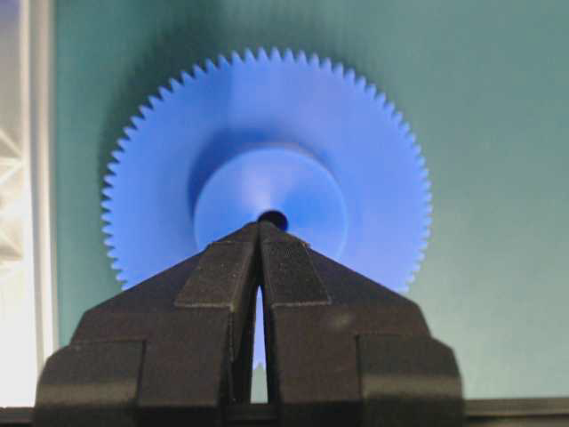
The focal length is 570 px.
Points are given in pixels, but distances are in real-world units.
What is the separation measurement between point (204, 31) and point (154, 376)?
0.16m

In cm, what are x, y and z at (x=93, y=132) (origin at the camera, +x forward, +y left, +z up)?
(22.4, 7.1, 3.1)

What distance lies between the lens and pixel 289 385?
0.275ft

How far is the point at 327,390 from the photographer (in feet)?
0.28

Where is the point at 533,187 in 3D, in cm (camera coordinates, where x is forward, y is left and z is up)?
(24.2, -11.1, 1.0)

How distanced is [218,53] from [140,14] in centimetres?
3.2

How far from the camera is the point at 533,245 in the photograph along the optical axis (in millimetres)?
248

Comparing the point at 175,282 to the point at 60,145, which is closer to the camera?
the point at 175,282

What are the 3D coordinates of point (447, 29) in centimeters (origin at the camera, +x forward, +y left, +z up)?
(22.5, -6.9, 7.2)

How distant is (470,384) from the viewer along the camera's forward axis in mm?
261

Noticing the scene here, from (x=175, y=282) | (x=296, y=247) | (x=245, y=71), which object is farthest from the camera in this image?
(x=245, y=71)

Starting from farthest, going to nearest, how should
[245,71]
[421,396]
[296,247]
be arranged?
[245,71], [296,247], [421,396]

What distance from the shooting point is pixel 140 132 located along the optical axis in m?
0.21

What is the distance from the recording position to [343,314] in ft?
0.31

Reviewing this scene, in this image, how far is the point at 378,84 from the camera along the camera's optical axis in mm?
227

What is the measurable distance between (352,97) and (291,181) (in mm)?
41

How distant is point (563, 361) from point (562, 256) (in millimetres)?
52

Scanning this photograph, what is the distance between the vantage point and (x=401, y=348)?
8.8cm

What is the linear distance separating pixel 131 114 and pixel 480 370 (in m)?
0.19

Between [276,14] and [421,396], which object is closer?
[421,396]

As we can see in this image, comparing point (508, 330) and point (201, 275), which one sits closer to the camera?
point (201, 275)

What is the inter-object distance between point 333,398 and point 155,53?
0.17m

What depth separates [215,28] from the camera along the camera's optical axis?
218 millimetres
